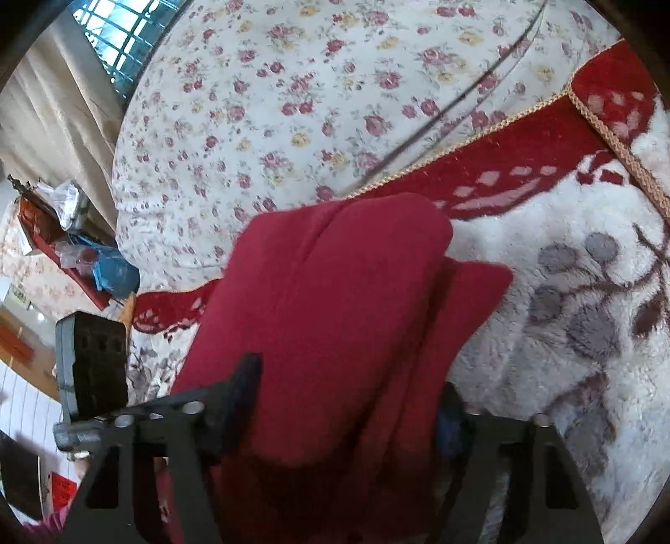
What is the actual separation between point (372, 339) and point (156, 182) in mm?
653

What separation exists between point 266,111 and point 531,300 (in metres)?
0.386

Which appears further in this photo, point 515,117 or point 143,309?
point 143,309

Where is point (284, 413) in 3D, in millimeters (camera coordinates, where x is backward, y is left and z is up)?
(-93, 19, -50)

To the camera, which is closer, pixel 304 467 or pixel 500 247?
pixel 304 467

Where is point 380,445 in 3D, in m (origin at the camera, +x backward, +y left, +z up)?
(-0.089, -0.020, -0.063)

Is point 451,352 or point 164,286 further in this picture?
point 164,286

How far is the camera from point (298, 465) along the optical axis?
0.278ft

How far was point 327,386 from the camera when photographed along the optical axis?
0.094 m

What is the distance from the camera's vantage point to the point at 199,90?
0.310 meters

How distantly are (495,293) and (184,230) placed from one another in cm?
58.4

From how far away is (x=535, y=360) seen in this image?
0.083 metres

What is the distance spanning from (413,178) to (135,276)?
1.240 m

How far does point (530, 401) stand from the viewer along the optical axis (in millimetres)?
74

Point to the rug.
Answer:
(586,293)

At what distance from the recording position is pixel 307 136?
0.293 metres

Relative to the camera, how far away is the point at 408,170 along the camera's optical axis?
267mm

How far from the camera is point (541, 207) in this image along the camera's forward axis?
12.4cm
